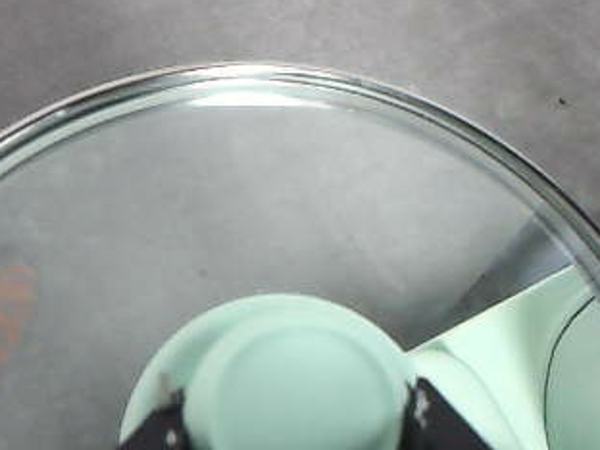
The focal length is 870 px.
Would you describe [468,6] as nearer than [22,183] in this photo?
No

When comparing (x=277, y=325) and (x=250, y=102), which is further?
(x=250, y=102)

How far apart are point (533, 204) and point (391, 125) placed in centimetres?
3.2

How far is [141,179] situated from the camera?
17.6 cm

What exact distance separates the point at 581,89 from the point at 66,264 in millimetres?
386

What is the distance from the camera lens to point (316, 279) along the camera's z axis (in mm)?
361

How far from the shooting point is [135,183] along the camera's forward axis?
0.576 feet

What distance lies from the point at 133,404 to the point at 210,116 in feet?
0.226

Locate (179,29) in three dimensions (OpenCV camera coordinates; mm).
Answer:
(-66, -107, 475)

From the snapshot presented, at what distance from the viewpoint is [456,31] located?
495 mm

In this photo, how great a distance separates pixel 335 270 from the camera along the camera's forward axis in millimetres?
375

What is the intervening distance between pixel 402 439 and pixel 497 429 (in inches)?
10.05

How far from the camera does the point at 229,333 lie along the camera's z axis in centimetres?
11.4

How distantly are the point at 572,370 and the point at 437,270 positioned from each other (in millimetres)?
75

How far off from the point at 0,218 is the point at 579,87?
15.71 inches

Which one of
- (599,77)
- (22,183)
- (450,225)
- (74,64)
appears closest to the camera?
(22,183)

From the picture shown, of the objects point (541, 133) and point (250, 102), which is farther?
point (541, 133)

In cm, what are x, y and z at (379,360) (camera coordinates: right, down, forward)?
(1.0, 1.7, 11.2)

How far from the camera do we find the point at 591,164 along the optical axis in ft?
1.558

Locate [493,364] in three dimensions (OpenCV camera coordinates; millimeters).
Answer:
(83, 60, 377)

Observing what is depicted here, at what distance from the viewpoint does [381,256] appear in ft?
1.283

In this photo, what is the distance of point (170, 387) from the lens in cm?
11.7

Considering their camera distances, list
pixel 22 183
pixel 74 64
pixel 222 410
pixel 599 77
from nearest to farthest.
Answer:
pixel 222 410, pixel 22 183, pixel 74 64, pixel 599 77
